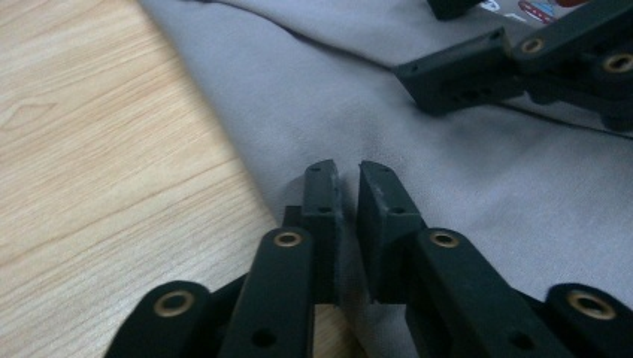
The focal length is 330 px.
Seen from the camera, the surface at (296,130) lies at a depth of 4.6 in.
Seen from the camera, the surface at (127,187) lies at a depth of 4.8 in.
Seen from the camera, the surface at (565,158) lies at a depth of 4.4 in.
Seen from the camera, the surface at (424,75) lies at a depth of 4.0 in.
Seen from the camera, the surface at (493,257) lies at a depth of 3.7 in.
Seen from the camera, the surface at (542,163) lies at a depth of 4.4 in.
